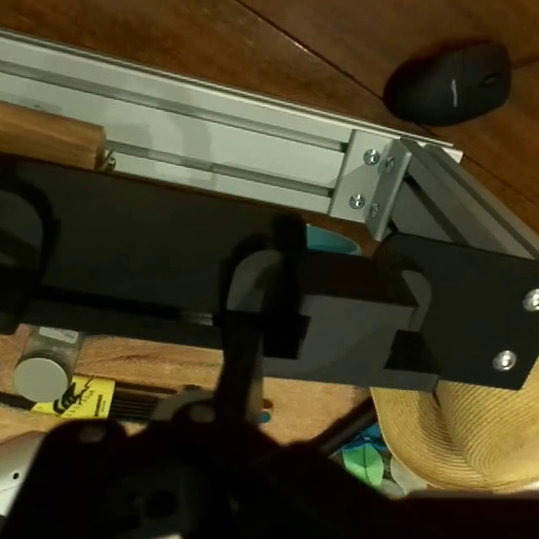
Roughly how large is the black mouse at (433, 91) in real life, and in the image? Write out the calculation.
Physical size ≈ 10.7 cm
Opposite edges: (385, 103), (510, 73)
Size in pixels = √((510 - 385)² + (103 - 73)²) = 129 px
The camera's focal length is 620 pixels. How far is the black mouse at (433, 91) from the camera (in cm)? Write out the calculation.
Depth = focal length · physical size / size in pixels = 620 · 10.7 / 129 = 51.4 cm
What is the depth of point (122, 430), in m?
0.109
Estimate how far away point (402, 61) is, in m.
0.522
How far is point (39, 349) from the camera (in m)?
0.492
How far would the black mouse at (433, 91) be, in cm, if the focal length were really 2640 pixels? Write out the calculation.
Depth = focal length · physical size / size in pixels = 2640 · 10.7 / 129 = 219.0 cm
